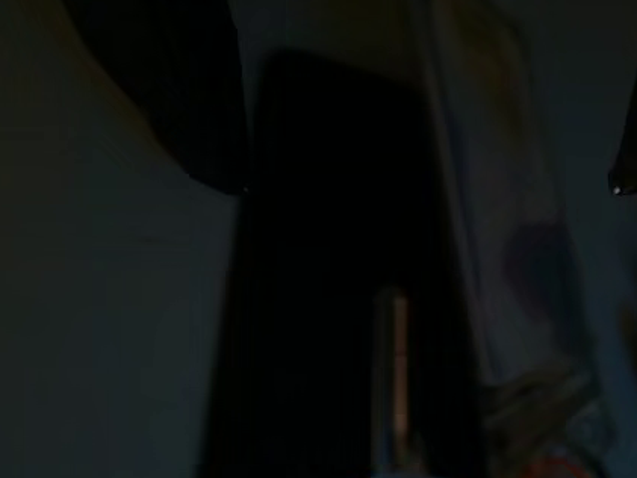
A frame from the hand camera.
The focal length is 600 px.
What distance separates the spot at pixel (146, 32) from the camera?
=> Roughly 71 mm.
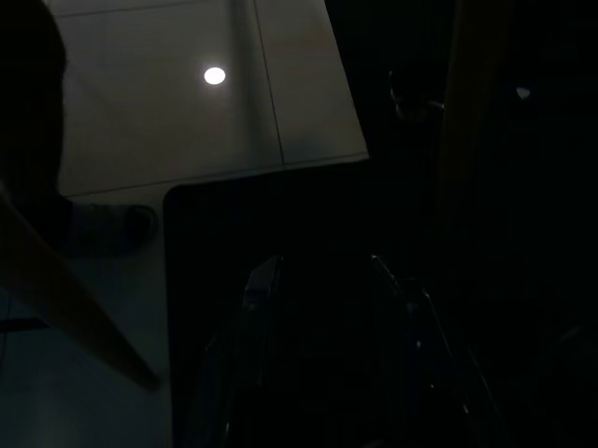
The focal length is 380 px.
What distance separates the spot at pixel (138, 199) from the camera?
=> Roughly 843 mm.
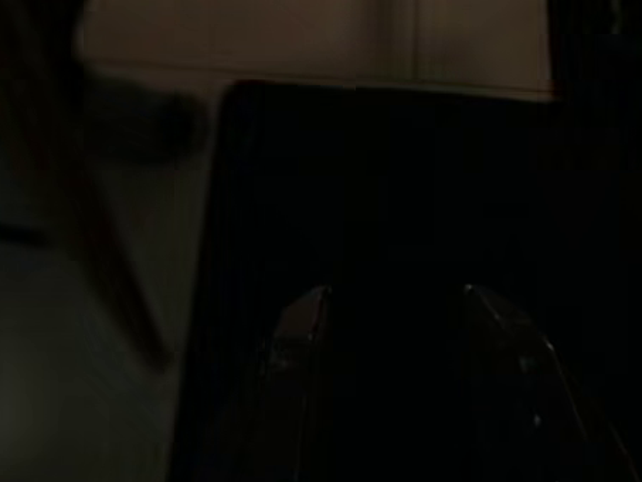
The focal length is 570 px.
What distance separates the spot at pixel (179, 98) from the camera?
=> Roughly 839 mm.
